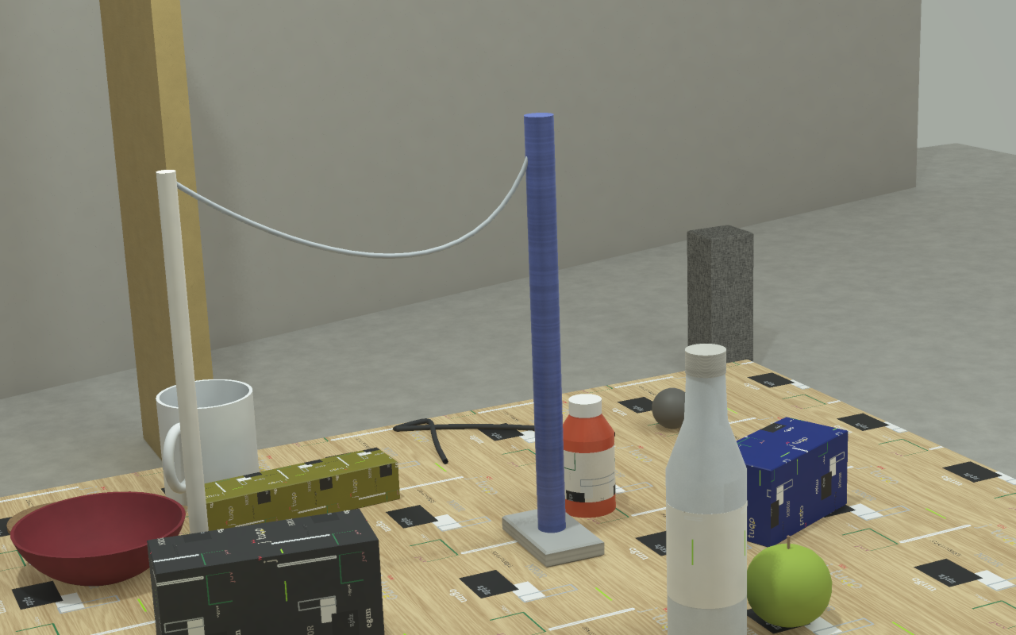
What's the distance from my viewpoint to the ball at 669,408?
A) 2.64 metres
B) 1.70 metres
B
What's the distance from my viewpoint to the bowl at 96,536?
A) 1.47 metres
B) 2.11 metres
A
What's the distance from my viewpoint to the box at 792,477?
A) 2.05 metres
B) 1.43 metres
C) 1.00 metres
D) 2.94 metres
B
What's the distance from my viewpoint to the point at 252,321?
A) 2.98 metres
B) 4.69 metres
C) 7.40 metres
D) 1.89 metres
B
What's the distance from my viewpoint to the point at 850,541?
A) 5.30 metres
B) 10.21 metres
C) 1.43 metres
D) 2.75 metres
C
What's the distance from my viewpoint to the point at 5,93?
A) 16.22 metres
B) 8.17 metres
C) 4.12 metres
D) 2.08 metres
C
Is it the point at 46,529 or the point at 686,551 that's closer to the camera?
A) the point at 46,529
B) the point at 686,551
B
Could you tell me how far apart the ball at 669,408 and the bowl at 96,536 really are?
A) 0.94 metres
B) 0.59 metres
B
